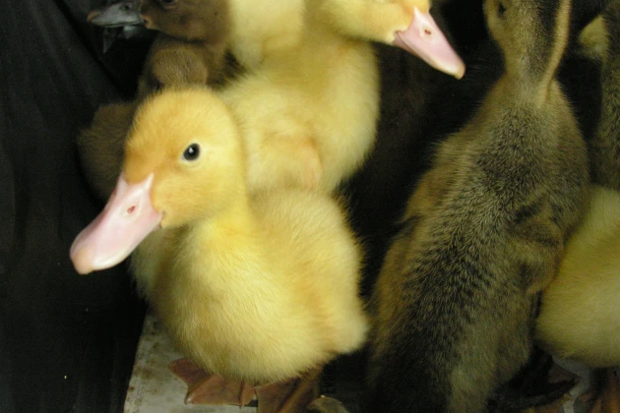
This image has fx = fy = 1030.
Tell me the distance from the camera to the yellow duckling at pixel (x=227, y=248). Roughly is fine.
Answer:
338 mm
